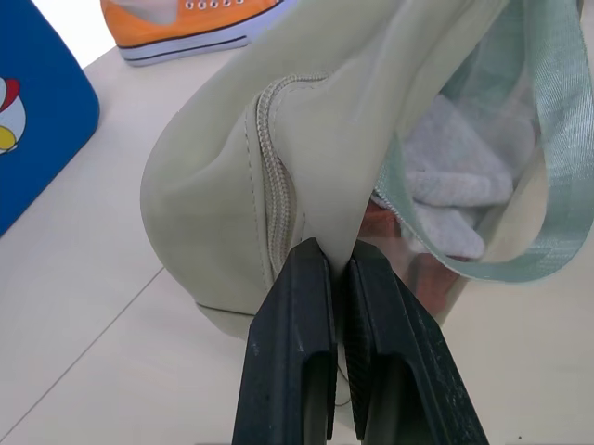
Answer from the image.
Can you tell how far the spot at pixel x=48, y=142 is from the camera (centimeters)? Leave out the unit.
36.1
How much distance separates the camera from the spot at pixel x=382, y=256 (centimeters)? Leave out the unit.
8.1
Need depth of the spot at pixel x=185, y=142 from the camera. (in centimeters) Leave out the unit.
11.0
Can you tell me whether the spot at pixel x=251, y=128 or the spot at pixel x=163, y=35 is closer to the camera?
spot at pixel x=251, y=128
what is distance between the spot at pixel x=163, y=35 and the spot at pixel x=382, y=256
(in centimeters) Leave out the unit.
48.2
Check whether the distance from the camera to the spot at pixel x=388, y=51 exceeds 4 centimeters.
yes
